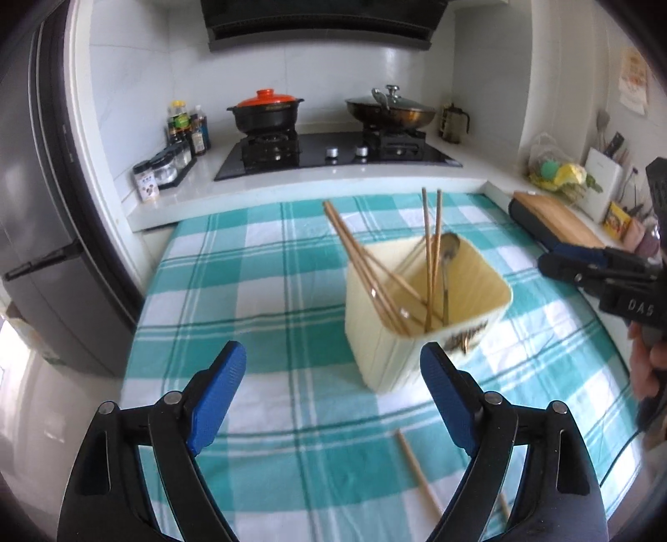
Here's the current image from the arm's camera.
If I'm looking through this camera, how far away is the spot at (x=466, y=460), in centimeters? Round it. Approx. 21 centimeters
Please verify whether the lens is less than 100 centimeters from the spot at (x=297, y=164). Yes
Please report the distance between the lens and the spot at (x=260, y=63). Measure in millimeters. Approx. 745 millimeters
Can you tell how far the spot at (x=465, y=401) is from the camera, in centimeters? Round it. Approx. 7 centimeters
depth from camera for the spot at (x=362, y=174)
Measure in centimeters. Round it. Approx. 61 centimeters
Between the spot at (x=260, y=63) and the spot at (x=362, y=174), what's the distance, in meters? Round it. Approx. 0.72 meters
